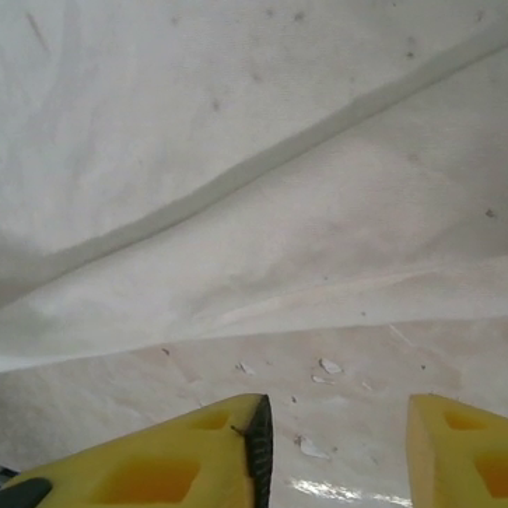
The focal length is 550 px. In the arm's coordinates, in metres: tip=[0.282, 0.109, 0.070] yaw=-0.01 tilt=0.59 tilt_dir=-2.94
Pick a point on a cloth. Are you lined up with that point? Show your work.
Cloth: at (233, 102)
Spot straight below the gripper: (469, 248)
Offset right in the image ≈ -0.071 m
Offset up in the image ≈ 0.023 m
Image right, in the arm's axes = (cos(yaw), sin(yaw)) = (cos(-0.01), sin(-0.01)) = (1.000, -0.010)
Image up, in the arm's axes = (-sin(yaw), cos(yaw)) = (0.010, 1.000)
Move = offset right · image right + offset up · image up = -0.071 · (1.000, -0.010) + 0.023 · (0.010, 1.000) = (-0.071, 0.024) m
New position = tip + move = (0.282, 0.109) + (-0.071, 0.024) = (0.211, 0.133) m
Distance to move = √((-0.071)² + 0.024²) = 0.075 m
Lined up (within 0.02 m)? 0.075 ≥ 0.02, so no
